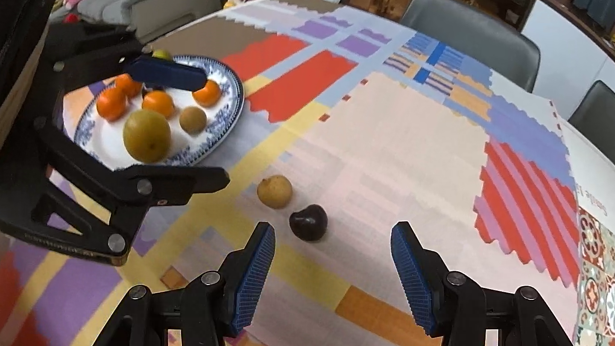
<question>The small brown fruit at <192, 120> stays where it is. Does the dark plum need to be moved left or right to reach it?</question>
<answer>left</answer>
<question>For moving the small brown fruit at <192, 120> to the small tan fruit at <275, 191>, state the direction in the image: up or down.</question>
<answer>down</answer>
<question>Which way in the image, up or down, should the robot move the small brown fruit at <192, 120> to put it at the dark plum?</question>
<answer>down</answer>
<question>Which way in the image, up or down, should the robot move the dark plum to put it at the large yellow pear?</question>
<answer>up</answer>
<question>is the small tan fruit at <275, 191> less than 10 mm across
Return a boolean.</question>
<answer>false</answer>
